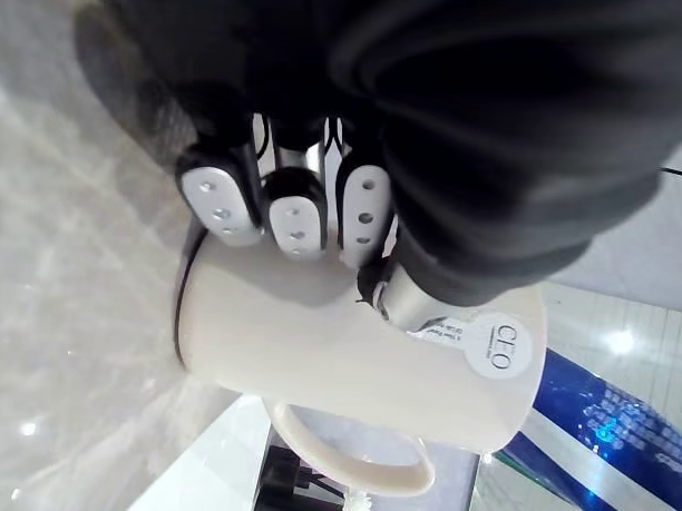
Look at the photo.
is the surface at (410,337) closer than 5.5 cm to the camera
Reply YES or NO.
NO
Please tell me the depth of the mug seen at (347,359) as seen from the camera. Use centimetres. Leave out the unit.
13.2
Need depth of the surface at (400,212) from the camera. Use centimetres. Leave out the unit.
7.7
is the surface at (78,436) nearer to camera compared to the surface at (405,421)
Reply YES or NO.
YES
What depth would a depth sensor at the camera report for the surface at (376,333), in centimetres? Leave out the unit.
13.0
